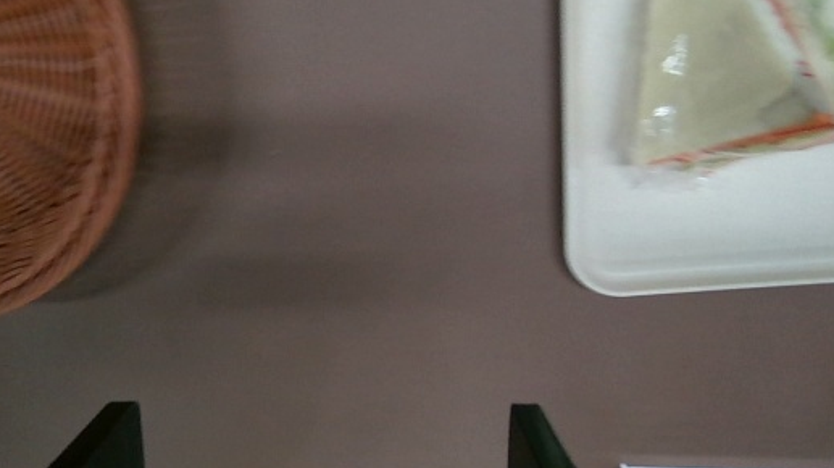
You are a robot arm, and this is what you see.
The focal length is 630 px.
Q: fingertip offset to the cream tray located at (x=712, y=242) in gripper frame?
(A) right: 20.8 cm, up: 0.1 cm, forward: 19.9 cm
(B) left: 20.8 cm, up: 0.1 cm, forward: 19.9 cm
A
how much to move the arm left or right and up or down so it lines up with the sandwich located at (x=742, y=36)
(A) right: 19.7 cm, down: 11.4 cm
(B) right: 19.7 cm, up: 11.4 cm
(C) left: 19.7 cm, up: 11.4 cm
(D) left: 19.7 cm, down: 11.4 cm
B
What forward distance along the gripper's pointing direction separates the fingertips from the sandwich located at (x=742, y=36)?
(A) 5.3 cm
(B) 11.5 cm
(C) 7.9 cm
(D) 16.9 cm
D
